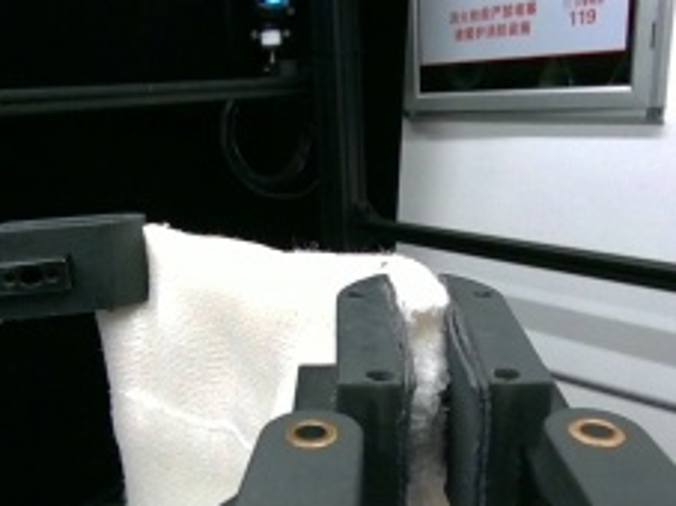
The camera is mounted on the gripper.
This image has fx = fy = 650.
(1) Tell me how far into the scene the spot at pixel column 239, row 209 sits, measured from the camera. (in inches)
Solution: Approximately 59.6 in.
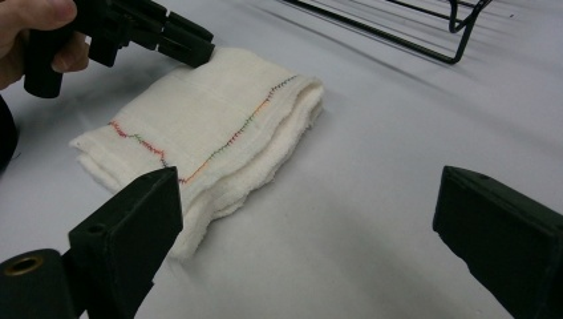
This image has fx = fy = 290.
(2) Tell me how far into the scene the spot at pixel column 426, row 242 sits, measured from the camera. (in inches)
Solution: Approximately 5.6 in.
